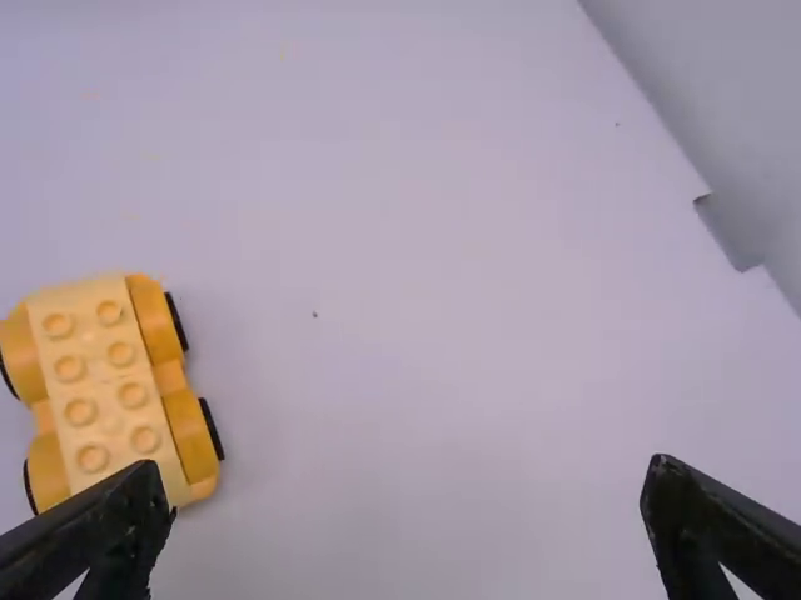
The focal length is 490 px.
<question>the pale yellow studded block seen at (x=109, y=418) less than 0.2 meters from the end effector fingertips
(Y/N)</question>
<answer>Y</answer>
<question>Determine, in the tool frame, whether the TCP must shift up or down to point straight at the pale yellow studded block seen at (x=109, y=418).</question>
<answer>down</answer>
